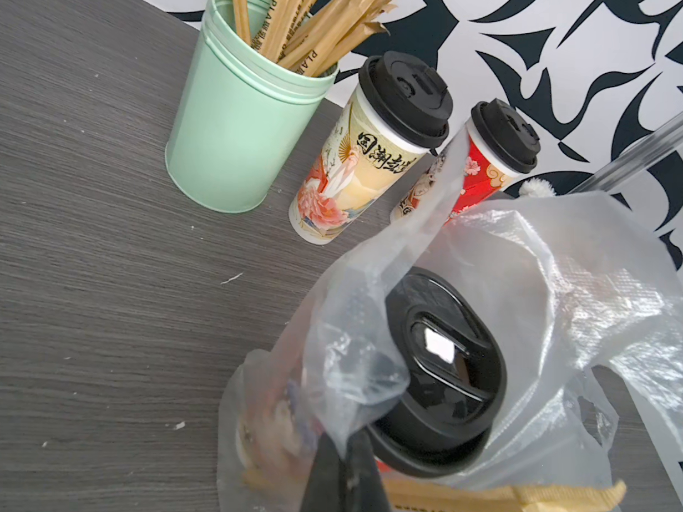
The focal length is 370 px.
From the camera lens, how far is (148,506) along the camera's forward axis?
0.728 feet

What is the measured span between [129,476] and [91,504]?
0.020 metres

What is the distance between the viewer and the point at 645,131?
2.373 feet

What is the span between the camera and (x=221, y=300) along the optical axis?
0.310 metres

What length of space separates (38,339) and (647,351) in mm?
330

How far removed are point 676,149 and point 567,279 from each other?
77.7 cm

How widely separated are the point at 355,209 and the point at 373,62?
0.389ft

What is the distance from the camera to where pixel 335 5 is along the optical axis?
0.863 ft

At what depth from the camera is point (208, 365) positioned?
279 mm

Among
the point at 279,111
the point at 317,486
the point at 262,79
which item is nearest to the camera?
the point at 317,486

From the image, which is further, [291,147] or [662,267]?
[291,147]

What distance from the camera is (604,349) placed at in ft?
0.582

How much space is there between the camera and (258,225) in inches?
14.63

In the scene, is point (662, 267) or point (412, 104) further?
point (412, 104)

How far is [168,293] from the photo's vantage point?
0.288 meters

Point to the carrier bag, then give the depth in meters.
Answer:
(562, 294), 0.181 meters

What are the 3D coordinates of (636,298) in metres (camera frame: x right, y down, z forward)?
(0.134, 0.018, 0.172)

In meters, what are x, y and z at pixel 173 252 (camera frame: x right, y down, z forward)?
(-0.139, -0.003, 0.306)
